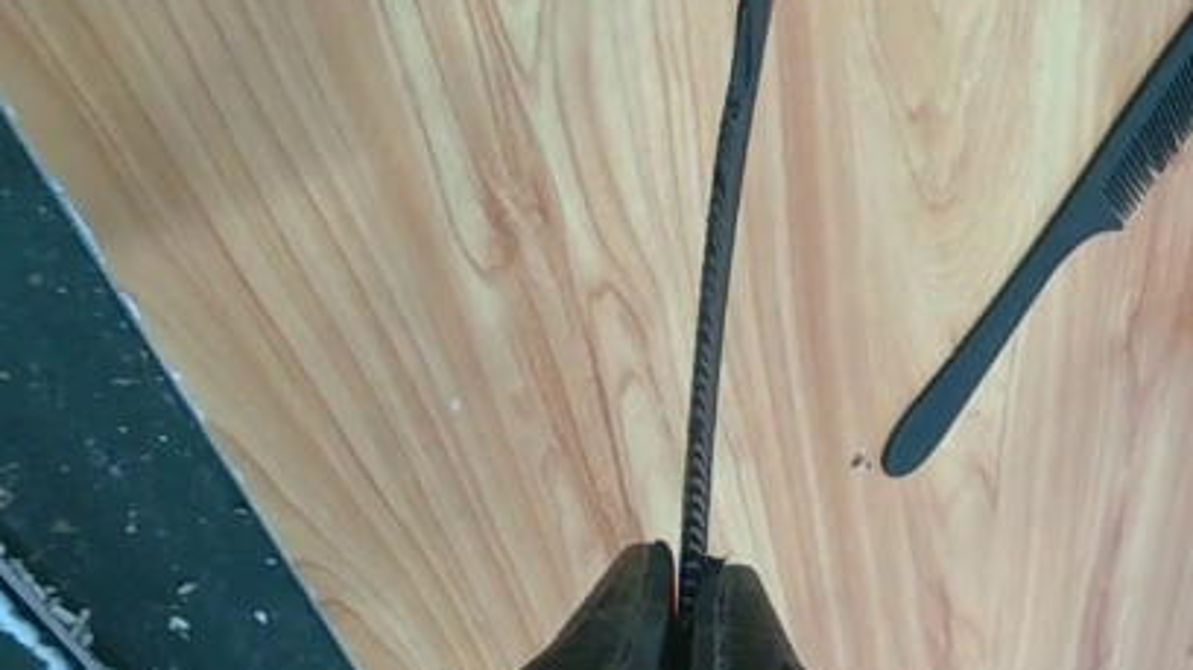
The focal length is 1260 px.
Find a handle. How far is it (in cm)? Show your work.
Location: (1071, 229)
Opposite edges: (880, 468), (1094, 209)
Apparent size = sqrt((1094 - 880)**2 + (468 - 209)**2) = 336 px
Actual size ~ 9.0 cm
Depth = focal length * actual size / apparent size = 1260 * 9.0 / 336 = 33.8 cm
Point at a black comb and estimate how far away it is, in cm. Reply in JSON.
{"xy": [1182, 83], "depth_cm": 33.0}
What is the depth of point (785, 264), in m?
0.271
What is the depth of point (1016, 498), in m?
0.408
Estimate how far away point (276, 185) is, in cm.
18.7
